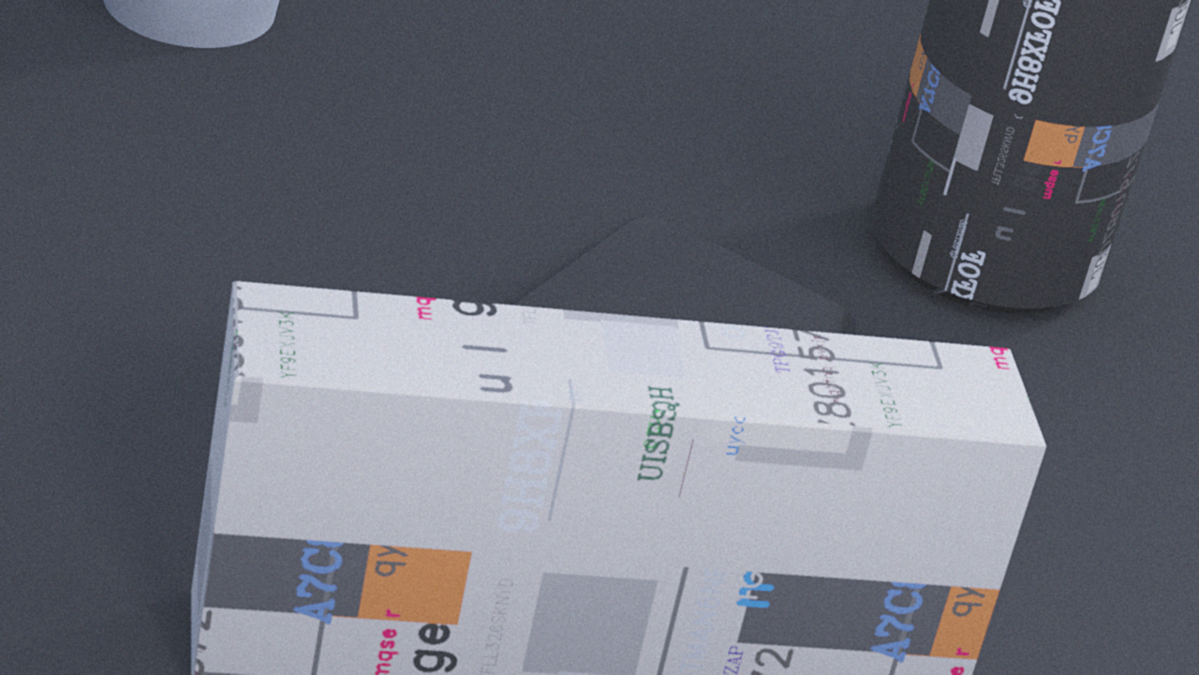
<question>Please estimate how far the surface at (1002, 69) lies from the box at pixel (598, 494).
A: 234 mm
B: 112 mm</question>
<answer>A</answer>
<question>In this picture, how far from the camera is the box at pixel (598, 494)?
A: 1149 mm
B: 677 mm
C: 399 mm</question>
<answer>B</answer>
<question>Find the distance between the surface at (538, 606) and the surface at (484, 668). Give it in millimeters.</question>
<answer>22 mm</answer>
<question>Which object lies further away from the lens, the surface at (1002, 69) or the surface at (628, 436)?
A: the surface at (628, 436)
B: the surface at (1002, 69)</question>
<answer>B</answer>
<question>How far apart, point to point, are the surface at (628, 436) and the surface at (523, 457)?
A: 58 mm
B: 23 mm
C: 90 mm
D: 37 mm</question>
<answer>B</answer>
